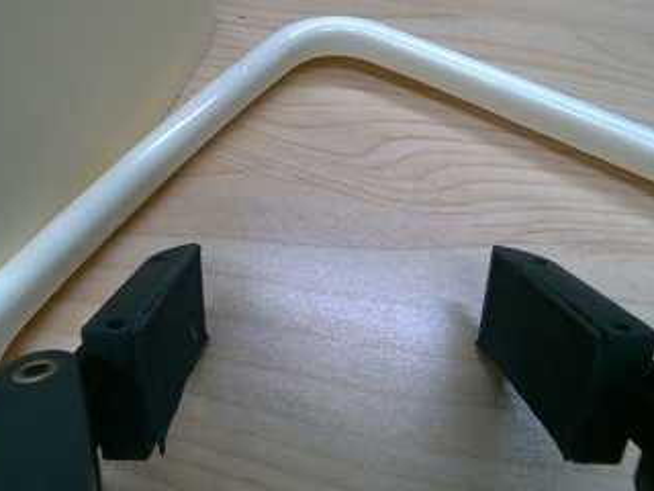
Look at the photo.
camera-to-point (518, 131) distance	0.142 m
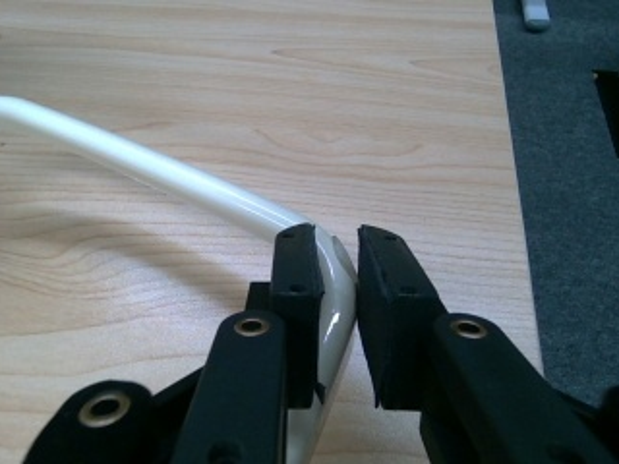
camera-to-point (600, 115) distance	1.107 m
